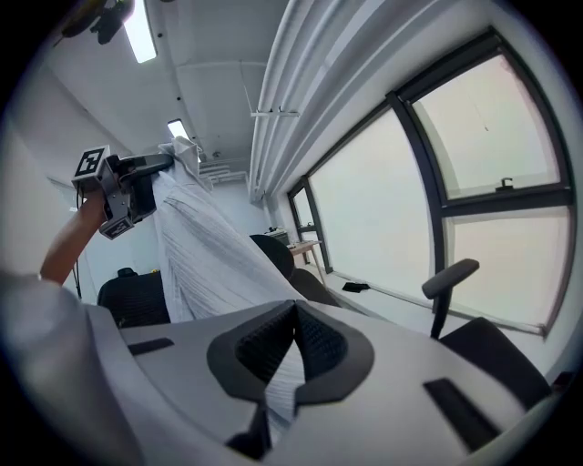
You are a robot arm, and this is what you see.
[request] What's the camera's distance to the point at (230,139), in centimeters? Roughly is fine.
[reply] 254 centimeters
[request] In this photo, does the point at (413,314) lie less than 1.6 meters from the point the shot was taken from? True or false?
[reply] true
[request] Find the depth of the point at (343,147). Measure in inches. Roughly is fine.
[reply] 51 inches
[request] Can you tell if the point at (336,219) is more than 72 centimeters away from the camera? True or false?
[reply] true
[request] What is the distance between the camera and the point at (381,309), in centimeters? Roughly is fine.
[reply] 102 centimeters
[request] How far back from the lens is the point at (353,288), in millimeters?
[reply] 1507 millimeters
